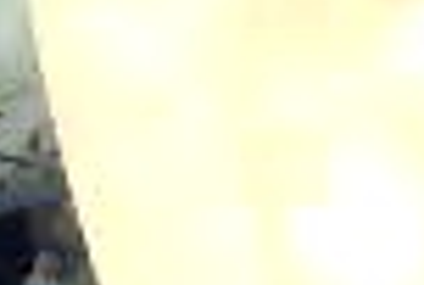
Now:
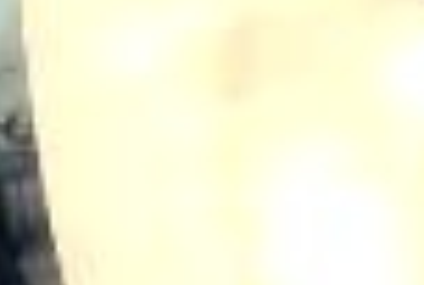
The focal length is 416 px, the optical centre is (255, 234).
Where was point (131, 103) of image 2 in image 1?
[186, 202]
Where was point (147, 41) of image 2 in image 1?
[198, 136]
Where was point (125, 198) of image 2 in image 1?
out of view
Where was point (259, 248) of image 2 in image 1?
out of view
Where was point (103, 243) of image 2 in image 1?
out of view
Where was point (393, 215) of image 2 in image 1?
out of view
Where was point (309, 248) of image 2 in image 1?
out of view
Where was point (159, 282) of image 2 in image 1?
out of view
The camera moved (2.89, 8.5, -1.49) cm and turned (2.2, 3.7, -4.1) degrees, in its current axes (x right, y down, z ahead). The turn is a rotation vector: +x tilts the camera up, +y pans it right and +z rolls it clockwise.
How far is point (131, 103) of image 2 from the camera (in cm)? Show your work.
In image 1: (186, 202)
Lens distortion: too large to triangulate
Estimated depth ≈ 30.6 cm
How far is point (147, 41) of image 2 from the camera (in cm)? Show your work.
In image 1: (198, 136)
Lens distortion: too large to triangulate
Estimated depth ≈ 28.8 cm
